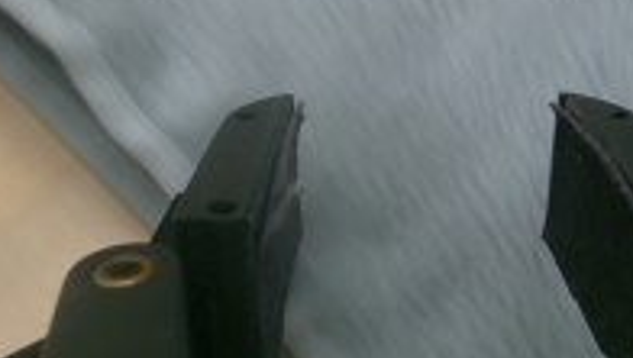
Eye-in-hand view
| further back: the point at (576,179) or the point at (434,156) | the point at (434,156) |
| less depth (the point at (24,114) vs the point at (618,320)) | the point at (618,320) |
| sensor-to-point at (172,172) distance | 0.104 metres |
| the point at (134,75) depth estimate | 0.123 metres |
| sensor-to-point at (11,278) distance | 0.122 metres |
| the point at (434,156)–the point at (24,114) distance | 0.079 metres |
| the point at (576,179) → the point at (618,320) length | 0.019 metres |
